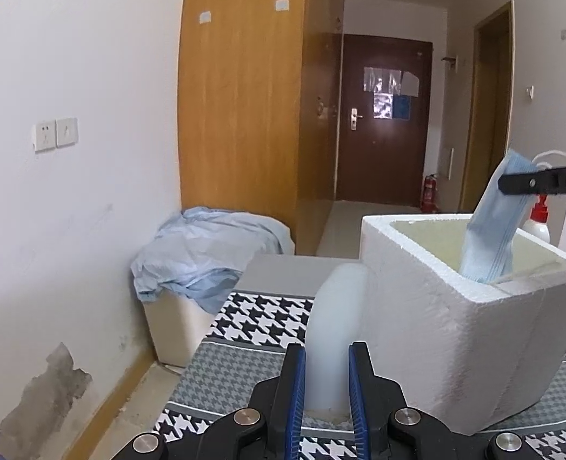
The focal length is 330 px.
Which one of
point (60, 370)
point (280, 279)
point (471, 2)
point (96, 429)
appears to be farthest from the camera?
point (471, 2)

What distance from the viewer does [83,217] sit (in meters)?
0.97

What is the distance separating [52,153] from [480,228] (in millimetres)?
1051

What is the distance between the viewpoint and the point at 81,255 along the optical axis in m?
0.96

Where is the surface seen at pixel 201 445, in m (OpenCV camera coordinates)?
(-0.021, 0.051, 0.066)

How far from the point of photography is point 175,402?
295 mm

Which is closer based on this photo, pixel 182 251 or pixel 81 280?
pixel 81 280

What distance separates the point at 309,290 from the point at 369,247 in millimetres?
227

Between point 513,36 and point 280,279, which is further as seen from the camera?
point 513,36

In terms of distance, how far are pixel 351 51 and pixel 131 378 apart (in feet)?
12.46

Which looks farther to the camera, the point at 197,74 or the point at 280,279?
the point at 197,74

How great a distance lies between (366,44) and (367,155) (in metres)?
1.38

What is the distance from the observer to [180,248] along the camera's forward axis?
1.29m

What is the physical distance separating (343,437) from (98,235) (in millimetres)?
1074

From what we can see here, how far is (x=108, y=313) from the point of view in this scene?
1098mm

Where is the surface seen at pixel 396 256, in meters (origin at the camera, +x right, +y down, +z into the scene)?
(0.091, 0.021, 0.256)

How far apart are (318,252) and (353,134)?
188.0cm

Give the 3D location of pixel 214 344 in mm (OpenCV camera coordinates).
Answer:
(-87, 137, 386)

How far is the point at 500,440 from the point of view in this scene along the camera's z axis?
55mm

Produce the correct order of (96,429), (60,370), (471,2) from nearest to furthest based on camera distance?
(60,370) < (96,429) < (471,2)

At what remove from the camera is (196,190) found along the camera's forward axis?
1.61 meters

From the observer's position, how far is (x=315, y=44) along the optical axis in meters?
1.61

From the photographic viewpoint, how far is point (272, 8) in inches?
49.04
